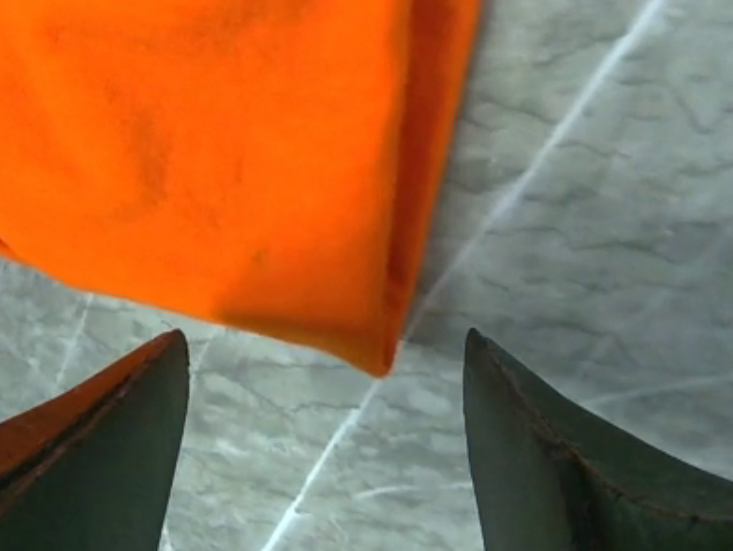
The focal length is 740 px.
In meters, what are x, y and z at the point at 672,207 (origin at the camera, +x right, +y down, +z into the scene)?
(0.055, -0.012, 0.134)

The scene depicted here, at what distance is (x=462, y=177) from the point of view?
14.6cm

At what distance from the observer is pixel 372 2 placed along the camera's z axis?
117mm

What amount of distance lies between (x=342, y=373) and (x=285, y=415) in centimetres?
2.3

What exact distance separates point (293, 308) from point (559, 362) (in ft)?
0.186

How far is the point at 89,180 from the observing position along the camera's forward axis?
0.145 metres

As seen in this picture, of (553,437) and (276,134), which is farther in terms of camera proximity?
(276,134)

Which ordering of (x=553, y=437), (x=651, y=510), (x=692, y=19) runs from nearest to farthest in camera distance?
(x=651, y=510), (x=553, y=437), (x=692, y=19)

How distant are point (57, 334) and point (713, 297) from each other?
0.557ft

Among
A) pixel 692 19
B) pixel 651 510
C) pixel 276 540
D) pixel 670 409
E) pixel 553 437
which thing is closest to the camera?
pixel 651 510

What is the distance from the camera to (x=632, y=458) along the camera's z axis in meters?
0.086

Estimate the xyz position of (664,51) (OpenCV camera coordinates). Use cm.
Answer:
(5.0, -3.8, 12.4)

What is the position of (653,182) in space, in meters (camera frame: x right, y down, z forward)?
(0.052, -0.017, 0.134)

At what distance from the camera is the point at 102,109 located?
137mm

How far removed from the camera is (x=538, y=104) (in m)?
0.135

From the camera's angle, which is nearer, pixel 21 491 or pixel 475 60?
pixel 21 491

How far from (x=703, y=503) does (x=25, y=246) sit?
140 mm

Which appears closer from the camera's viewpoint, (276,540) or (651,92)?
(651,92)

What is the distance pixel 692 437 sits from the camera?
15.1 centimetres

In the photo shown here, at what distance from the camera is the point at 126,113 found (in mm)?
136

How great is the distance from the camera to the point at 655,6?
0.399ft

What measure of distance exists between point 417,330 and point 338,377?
0.026 meters

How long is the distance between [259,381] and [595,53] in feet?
0.366
